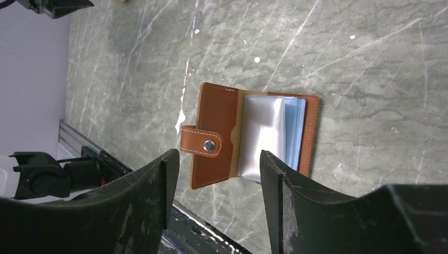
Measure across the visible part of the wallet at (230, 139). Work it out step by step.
Real size ≈ 12.5 cm
Opposite edges: (180, 133), (312, 149)
Apparent size = √((312 - 180)² + (149 - 133)²) = 133 px
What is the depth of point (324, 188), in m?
0.081
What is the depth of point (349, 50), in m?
0.204
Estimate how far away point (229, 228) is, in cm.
29.3
